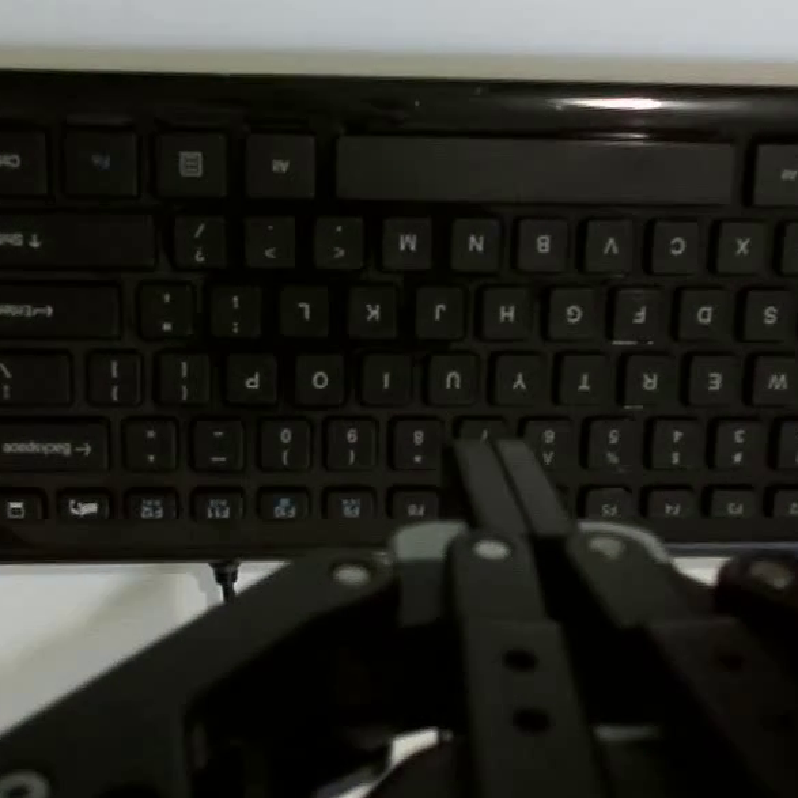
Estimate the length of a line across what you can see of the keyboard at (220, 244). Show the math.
True span ≈ 13.4 cm
Edge pixels: (220, 76), (220, 555)
Span in pixels = 555 − 76 = 479 px
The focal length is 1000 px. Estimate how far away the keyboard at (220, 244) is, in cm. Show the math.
Depth = focal length × true span / span in pixels = 1000 × 13.4 / 479 = 28.0 cm
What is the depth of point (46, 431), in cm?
27.8
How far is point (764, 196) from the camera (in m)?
0.276
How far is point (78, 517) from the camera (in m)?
0.284
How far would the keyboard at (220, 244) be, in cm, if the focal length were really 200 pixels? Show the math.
Depth = focal length × true span / span in pixels = 200 × 13.4 / 479 = 5.6 cm
